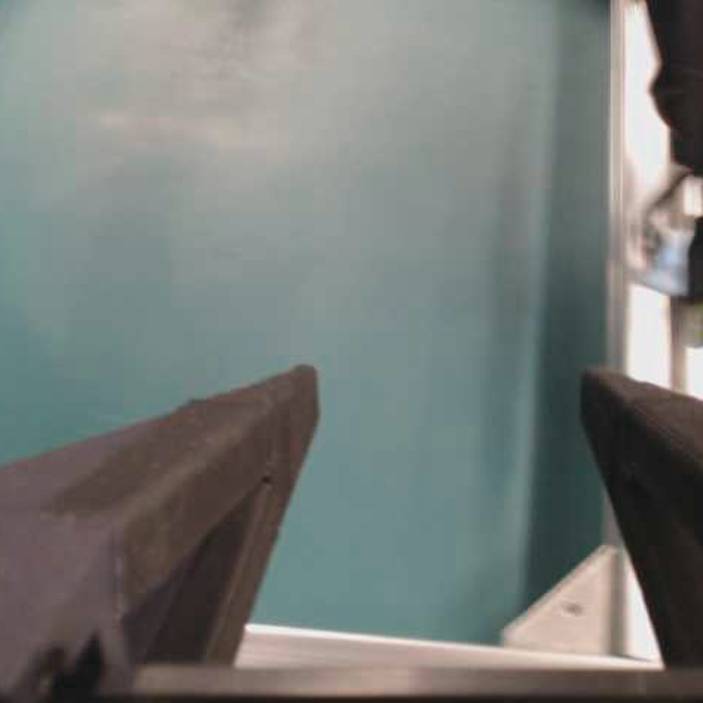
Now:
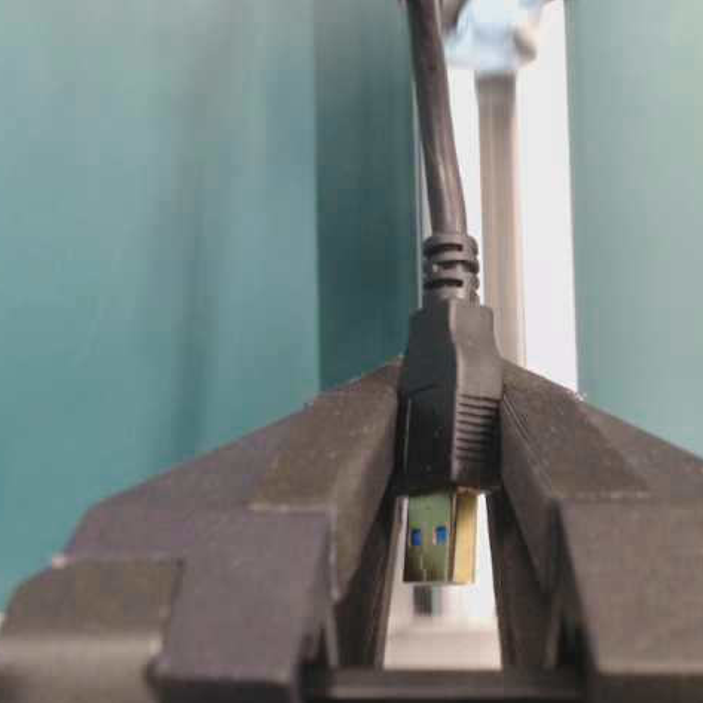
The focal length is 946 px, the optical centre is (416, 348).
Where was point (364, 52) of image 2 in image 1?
[575, 285]
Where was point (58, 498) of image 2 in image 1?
[337, 556]
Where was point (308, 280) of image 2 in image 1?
[529, 426]
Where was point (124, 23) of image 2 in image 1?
[418, 249]
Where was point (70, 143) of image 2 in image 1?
[375, 318]
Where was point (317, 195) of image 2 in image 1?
[539, 371]
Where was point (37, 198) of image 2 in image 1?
[348, 349]
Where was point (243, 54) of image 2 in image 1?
[494, 277]
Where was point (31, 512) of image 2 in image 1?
[316, 563]
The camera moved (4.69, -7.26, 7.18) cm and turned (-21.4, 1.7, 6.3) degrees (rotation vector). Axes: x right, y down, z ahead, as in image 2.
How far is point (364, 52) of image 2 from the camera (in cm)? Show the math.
Same point in image 1: (575, 285)
Lens distortion: small
Corrected for the turn = (575, 285) rotated by (21.4, -1.7, -6.3) degrees = (532, -114)
Disparity in x = 532 - 364 = 168 px
Pixels from centre = 532 - 416 = 116 px
Depth = (focal length · move right - pixels from centre · move ahead) / disparity = (946 · 4.69 - 116 · 7.18) / 168 = (4436.74 - 832.88) / 168 = 3603.86 / 168 = 21.5 cm
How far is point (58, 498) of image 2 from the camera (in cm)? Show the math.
Same point in image 1: (337, 556)
Lens distortion: small
Corrected for the turn = (337, 556) rotated by (21.4, -1.7, -6.3) degrees = (313, 208)
Disparity in y = 208 - 498 = -290 px
Pixels from centre = 208 - 348 = -140 px
Depth = (focal length · move down - pixels from centre · move ahead) / disparity = (946 · (-7.26) - (-140) · 7.18) / (-290) = (-6867.96 - (-1005.2)) / (-290) = -5862.76 / (-290) = 20.2 cm
